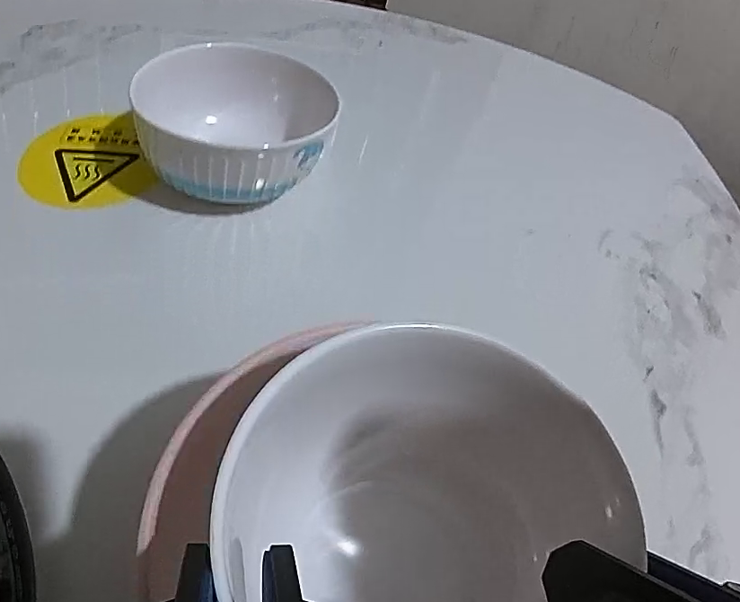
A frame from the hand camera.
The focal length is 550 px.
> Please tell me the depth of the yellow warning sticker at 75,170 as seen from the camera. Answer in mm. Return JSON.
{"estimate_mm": 302}
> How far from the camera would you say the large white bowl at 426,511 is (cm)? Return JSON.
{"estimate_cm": 17.0}
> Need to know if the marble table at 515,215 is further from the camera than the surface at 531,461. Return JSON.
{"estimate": true}
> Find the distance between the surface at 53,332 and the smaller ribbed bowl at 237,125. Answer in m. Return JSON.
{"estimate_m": 0.184}
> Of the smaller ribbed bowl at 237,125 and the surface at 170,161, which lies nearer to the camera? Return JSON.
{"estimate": "surface at 170,161"}
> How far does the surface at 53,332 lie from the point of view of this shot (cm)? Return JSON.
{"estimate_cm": 23.2}
